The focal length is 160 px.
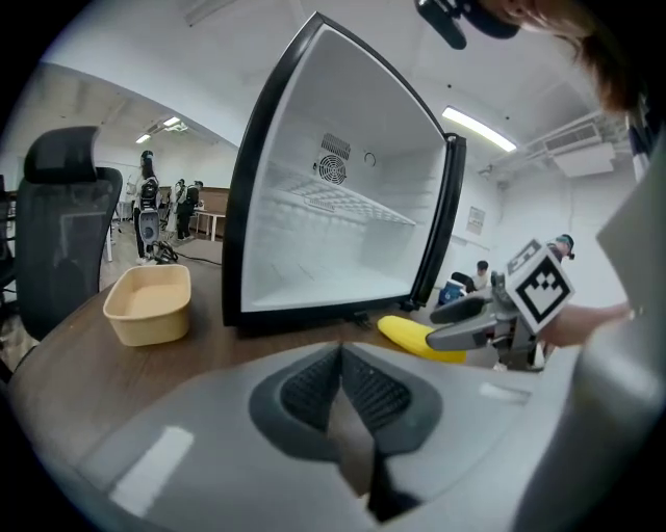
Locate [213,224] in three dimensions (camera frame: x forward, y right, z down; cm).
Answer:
(337.0, -314.5, -103.0)

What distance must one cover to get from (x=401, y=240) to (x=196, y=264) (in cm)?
57.1

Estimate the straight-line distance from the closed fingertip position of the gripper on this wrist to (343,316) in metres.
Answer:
0.169

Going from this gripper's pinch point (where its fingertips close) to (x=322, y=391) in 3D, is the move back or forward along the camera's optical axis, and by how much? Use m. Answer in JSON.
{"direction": "back", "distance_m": 0.026}

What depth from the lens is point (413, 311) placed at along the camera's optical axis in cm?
40.4

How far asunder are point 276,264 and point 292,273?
5.7 centimetres

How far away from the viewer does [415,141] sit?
340mm

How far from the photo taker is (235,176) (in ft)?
0.405

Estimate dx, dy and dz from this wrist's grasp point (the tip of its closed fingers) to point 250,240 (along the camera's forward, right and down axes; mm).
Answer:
(44, -100, -80)

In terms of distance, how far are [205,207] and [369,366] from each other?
5.281m

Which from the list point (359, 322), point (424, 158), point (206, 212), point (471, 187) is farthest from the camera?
point (206, 212)

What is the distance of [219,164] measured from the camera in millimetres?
3238

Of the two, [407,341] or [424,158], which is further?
[424,158]

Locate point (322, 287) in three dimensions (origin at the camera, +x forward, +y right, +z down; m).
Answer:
(0.284, -0.027, 0.041)

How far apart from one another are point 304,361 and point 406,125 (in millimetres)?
493

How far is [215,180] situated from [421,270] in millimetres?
5128

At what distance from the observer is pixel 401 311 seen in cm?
39.1

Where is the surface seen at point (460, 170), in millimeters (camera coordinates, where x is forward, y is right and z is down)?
(308, 320, -244)

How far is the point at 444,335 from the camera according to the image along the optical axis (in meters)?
0.165

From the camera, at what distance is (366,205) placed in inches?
12.14

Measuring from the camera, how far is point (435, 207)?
0.344 meters

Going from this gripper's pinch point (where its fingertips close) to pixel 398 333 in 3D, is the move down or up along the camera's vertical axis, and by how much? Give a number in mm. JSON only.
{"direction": "down", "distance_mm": 62}

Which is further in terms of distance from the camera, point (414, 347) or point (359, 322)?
point (359, 322)

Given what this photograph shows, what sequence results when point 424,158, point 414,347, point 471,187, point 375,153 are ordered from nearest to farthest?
point 414,347
point 424,158
point 375,153
point 471,187

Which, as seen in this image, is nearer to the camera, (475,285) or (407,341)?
(407,341)

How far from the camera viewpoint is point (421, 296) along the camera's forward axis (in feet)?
1.260

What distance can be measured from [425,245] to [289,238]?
343 millimetres
